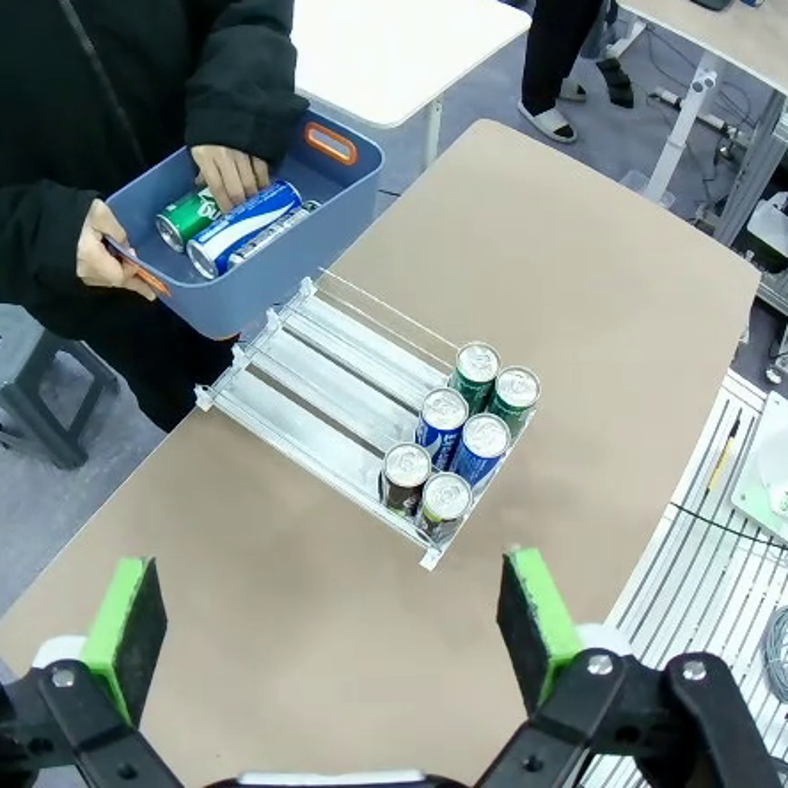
width across the dark can at column 407, row 467: 0.045 m
point-to-point distance the blue can at column 210, row 251–the dark can at column 407, row 467: 0.323 m
